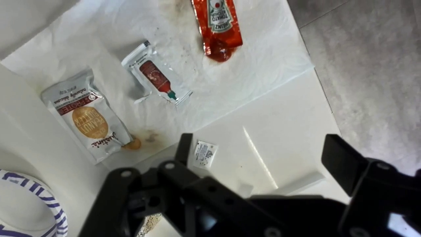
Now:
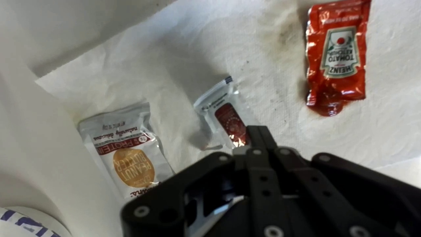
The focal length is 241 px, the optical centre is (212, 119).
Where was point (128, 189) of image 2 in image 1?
[88, 140]
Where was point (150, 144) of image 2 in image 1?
[98, 101]
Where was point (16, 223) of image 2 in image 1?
[3, 177]
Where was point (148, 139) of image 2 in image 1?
[96, 97]
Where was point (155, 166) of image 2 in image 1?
[107, 120]
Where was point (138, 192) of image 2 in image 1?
[98, 142]
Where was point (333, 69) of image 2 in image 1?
[217, 26]
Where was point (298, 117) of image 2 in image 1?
[203, 65]
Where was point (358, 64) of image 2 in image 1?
[232, 20]
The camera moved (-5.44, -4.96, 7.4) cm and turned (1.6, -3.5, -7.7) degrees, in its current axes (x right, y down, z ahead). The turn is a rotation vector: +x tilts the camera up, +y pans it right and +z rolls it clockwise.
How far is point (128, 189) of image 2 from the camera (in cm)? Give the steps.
Match in image 1: (88, 140)
Lens distortion: small
With the camera's turn undone = (88, 140) rotated by (-1.6, 3.5, 7.7) degrees = (104, 131)
Parallax in y = 131 − 189 = -58 px
Pixels from centre = 131 − 119 = 12 px
Depth = (focal length × move down − pixels from centre × move ahead) / parallax = (241 × (-4.96) − 12 × 7.4) / (-58) = (-1195.36 − 88.8) / (-58) = -1284.16 / (-58) = 22.1 cm
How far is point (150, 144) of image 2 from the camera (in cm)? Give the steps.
Match in image 1: (98, 101)
Lens distortion: small
With the camera's turn undone = (98, 101) rotated by (-1.6, 3.5, 7.7) degrees = (119, 94)
Parallax in y = 94 − 144 = -50 px
Pixels from centre = 94 − 119 = -25 px
Depth = (focal length × move down − pixels from centre × move ahead) / parallax = (241 × (-4.96) − (-25) × 7.4) / (-50) = (-1195.36 − (-185)) / (-50) = -1010.36 / (-50) = 20.2 cm
